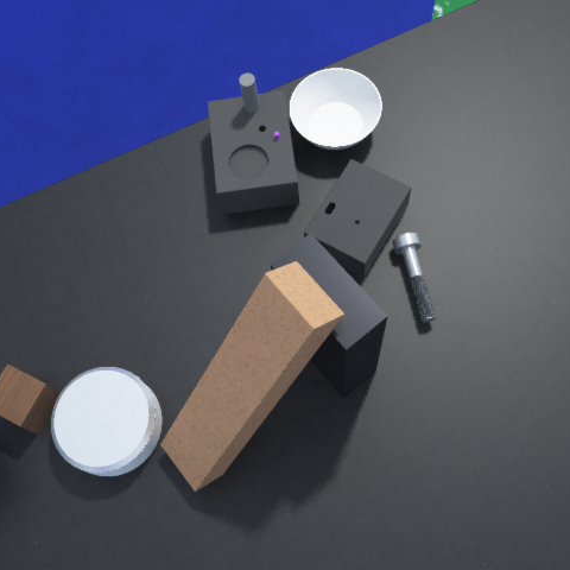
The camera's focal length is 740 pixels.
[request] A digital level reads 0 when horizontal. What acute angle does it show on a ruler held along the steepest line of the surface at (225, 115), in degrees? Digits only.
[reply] 0
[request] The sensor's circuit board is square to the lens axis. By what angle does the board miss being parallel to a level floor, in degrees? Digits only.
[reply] 21
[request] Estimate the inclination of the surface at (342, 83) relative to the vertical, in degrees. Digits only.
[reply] 26
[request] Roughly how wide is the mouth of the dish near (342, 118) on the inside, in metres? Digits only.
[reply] 0.081
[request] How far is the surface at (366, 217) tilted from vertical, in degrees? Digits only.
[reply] 89
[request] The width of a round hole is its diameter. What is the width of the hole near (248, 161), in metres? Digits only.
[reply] 0.036
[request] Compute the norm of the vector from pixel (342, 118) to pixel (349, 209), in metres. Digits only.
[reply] 0.116
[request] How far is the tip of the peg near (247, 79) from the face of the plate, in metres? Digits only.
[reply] 0.040
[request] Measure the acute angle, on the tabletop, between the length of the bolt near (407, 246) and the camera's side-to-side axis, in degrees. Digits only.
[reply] 78
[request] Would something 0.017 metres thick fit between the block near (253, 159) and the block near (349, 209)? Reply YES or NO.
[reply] YES
